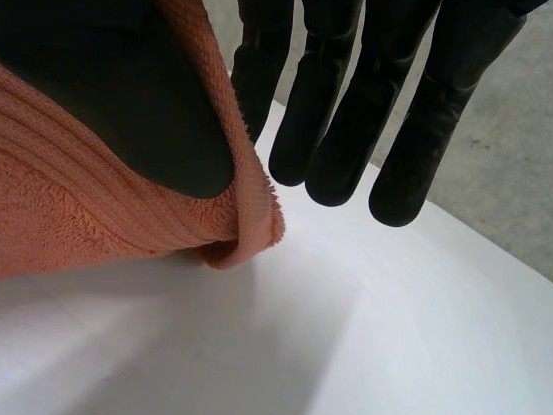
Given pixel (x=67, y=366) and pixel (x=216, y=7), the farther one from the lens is pixel (x=216, y=7).
